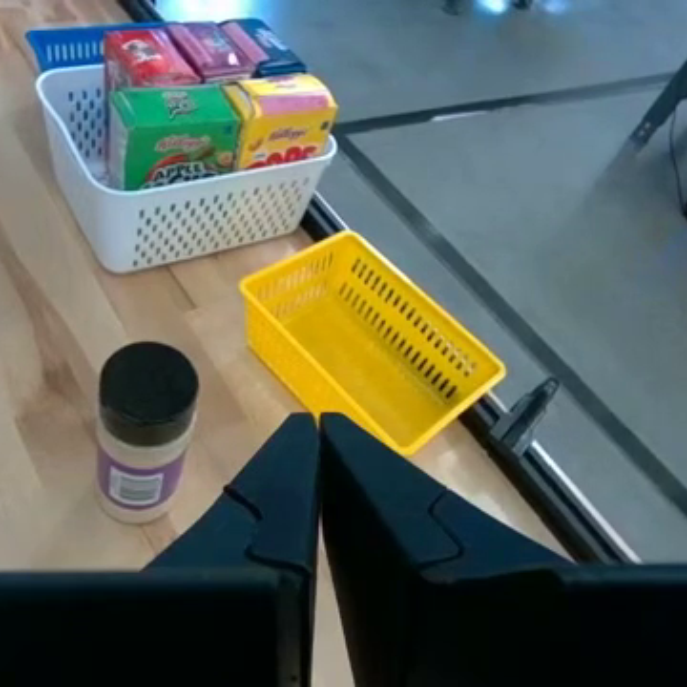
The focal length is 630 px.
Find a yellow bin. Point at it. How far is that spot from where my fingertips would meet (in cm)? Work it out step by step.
Where the fingertips would meet: at (330, 449), depth ≈ 10.9 cm
Yellow bin: at (353, 336), depth ≈ 46.5 cm
Forward = object depth − fingertip depth = 46.5 − 10.9 = 35.6 cm
Right of the fingertips ≈ 5.2 cm
Down from the fingertips ≈ -2.3 cm
Total distance = √(forward² + right² + down²) = √(35.6² + 5.2² + (-2.3)²) = 36.1 cm
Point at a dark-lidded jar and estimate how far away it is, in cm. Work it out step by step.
Position in the image: (149, 378)
Edges: (97, 430), (189, 434)
Size in the image = √((189 − 97)² + (434 − 430)²) = 92 px
Real size ≈ 4.3 cm
Distance = focal length × real size / size in the image = 630 × 4.3 / 92 = 29.4 cm
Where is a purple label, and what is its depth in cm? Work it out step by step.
Position in the image: (136, 487)
Edges: (98, 478), (178, 481)
Size in the image = √((178 − 98)² + (481 − 478)²) = 80 px
Real size ≈ 4.1 cm
Distance = focal length × real size / size in the image = 630 × 4.1 / 80 = 32.3 cm
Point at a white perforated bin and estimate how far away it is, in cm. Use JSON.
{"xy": [163, 226], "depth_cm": 42.5}
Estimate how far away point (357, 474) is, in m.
0.081
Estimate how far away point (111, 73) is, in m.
0.431
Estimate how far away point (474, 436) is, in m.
0.431
